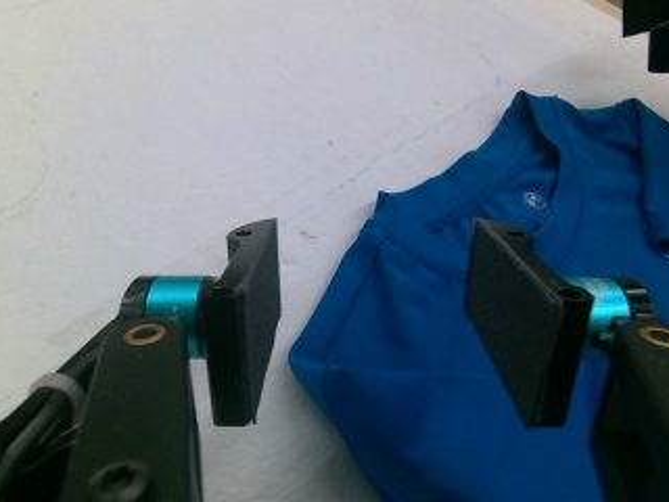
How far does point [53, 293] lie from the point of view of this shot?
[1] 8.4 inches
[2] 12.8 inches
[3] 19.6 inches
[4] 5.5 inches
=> 4
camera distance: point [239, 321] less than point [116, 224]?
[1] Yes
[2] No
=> 1
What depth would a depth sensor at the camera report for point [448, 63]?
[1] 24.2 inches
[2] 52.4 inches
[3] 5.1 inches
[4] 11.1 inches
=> 4
